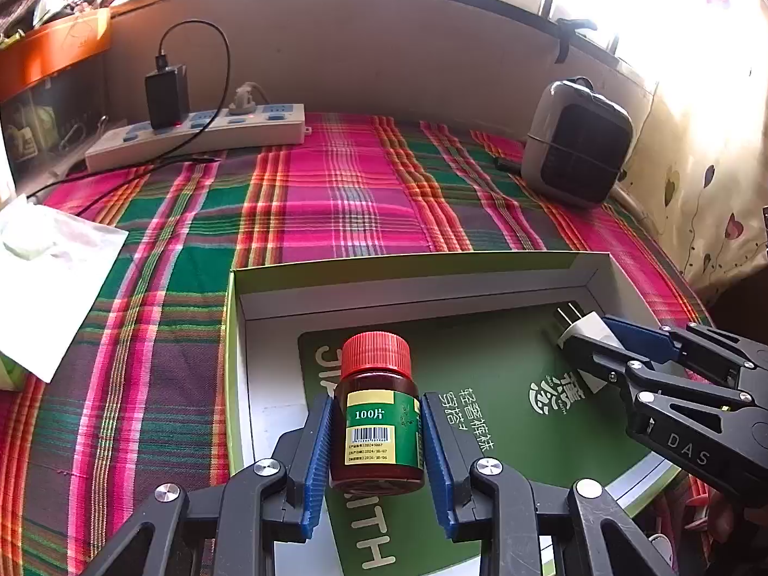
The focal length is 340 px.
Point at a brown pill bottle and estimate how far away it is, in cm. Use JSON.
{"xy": [375, 426], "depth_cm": 10.1}
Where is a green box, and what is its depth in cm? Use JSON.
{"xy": [291, 311], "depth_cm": 16.3}
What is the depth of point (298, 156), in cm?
28.6
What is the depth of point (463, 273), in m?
0.175
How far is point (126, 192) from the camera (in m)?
0.228
